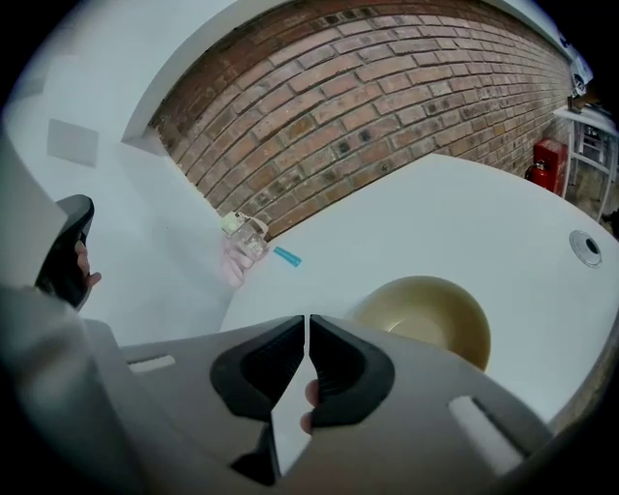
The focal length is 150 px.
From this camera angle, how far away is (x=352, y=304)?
0.20 m

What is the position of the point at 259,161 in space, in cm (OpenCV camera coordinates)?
(-15.6, -26.8, 42.3)

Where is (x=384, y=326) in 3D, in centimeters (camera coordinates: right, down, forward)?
(8.3, 9.0, 13.7)

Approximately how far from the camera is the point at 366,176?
446mm

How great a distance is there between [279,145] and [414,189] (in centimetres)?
40.3

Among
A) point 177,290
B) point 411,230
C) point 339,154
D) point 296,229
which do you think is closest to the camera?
point 411,230

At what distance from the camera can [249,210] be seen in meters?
0.51

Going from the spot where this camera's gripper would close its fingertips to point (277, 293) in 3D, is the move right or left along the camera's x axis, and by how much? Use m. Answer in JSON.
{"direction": "left", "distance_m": 0.063}

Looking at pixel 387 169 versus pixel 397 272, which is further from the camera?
pixel 387 169

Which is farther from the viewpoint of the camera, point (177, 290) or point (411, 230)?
point (177, 290)

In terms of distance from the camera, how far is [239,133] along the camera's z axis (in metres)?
0.37

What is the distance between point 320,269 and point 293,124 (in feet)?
1.38

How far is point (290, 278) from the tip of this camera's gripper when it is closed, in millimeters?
224

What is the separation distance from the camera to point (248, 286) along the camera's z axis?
41.0cm

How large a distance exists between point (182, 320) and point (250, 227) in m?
0.36

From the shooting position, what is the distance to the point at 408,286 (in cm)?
12.7

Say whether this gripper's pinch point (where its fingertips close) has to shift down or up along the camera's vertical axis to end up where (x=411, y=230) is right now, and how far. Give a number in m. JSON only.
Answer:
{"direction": "up", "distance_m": 0.078}

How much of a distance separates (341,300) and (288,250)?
0.25 metres

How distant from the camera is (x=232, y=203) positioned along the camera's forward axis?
1.633 feet

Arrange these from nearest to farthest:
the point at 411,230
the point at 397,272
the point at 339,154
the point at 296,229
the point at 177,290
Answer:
the point at 397,272 → the point at 411,230 → the point at 177,290 → the point at 339,154 → the point at 296,229

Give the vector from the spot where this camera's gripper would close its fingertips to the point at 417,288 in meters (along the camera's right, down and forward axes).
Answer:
(0.116, -0.009, 0.016)

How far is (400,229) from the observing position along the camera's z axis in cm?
24.5

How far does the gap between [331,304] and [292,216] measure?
14.90 inches

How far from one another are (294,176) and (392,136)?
0.35m

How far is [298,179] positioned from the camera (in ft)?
1.50

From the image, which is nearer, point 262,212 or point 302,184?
point 302,184

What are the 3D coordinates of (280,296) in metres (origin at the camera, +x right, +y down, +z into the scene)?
(-0.061, 0.112, 0.303)
